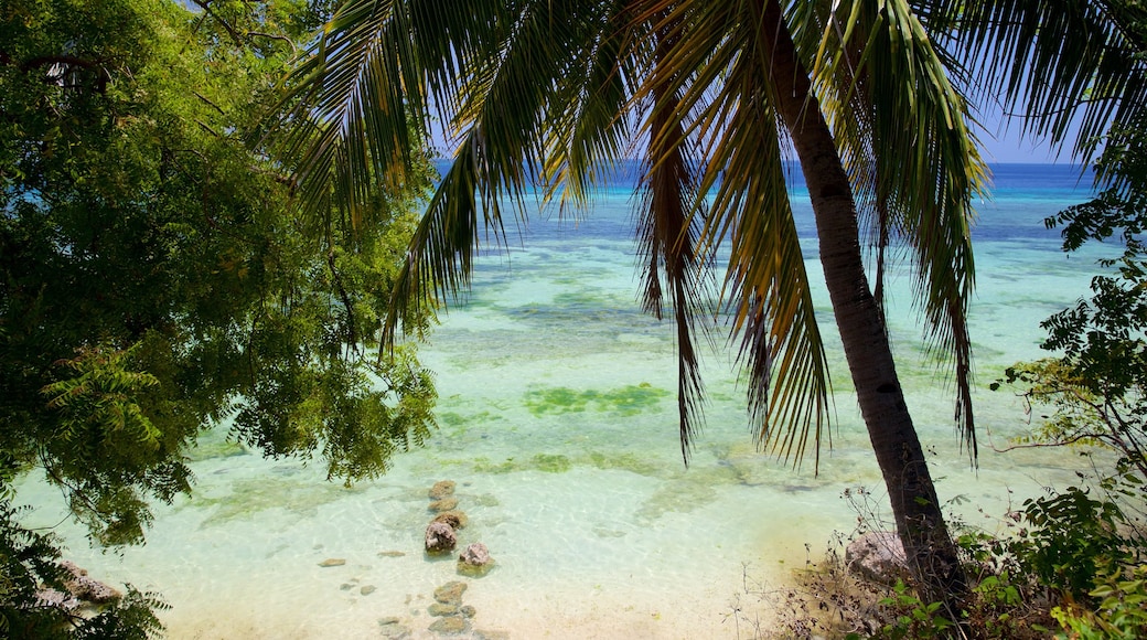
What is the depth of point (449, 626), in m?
6.156
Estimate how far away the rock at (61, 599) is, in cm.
623.6
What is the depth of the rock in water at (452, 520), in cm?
790.8
